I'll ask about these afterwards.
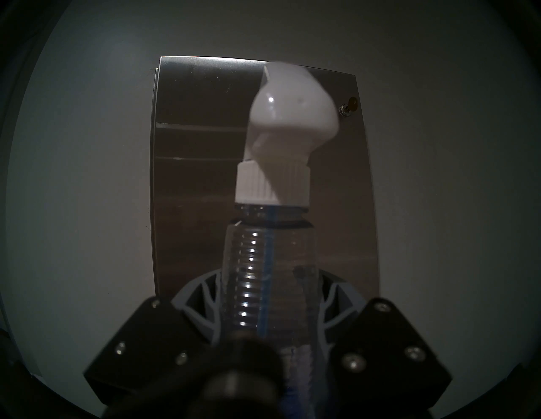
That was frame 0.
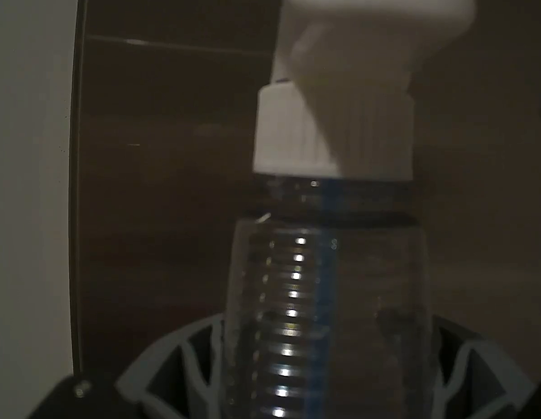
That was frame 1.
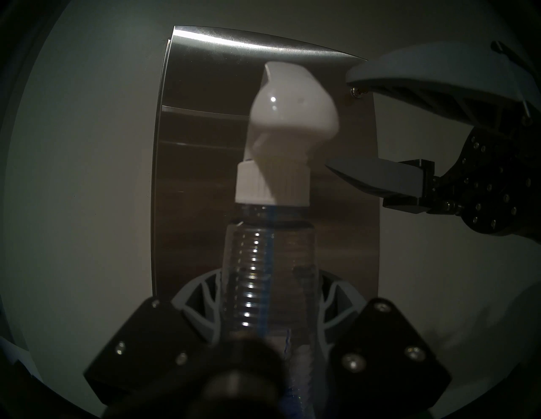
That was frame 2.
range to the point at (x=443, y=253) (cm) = 40.6
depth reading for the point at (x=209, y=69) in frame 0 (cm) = 25.6
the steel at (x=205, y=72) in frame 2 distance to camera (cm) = 23.9
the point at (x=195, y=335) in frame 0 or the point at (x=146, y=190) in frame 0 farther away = point at (x=146, y=190) in frame 0
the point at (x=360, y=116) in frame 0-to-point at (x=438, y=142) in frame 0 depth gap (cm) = 11.6
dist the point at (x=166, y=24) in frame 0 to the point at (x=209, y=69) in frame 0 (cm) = 18.3
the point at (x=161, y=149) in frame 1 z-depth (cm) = 23.9
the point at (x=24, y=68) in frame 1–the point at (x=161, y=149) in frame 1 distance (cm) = 12.1
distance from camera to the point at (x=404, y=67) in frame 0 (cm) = 42.1
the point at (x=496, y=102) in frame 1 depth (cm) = 26.3
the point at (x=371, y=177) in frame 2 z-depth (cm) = 15.2
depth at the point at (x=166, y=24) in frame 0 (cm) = 29.8
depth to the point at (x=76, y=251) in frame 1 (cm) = 23.7
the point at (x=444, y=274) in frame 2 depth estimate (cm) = 40.6
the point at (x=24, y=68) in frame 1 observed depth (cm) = 27.7
